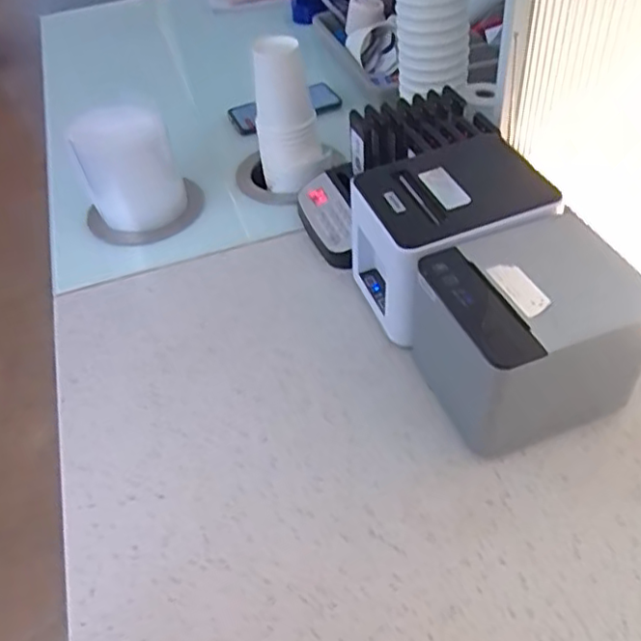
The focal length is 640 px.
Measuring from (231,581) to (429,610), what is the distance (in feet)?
0.481

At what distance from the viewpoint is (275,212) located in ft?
2.631

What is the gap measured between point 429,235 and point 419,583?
0.275 m

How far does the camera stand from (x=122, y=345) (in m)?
0.664

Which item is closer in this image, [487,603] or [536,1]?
[487,603]

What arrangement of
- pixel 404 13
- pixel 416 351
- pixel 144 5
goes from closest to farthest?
pixel 416 351, pixel 404 13, pixel 144 5

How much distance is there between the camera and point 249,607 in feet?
1.523

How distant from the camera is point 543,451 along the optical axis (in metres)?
0.532

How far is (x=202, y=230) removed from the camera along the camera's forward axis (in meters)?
0.829

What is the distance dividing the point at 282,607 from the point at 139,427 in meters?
0.212

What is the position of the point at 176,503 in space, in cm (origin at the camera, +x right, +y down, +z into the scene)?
(-11.7, 14.8, 51.8)

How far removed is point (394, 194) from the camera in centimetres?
58.0

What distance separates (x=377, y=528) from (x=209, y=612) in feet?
0.455

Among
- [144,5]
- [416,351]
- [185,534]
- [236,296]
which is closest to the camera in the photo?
[185,534]

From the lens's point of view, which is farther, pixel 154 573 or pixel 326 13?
pixel 326 13

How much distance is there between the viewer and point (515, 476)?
523mm

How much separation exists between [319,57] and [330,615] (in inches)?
37.67

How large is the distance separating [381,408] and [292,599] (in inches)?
7.06

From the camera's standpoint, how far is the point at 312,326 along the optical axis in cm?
65.1

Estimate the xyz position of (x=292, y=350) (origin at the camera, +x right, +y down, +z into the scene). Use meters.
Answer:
(-0.028, 0.030, 0.625)

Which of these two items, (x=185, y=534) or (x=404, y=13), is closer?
(x=185, y=534)

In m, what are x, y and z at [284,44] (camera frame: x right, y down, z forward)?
(-0.041, -0.311, 0.721)

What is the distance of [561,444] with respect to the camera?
1.749 feet
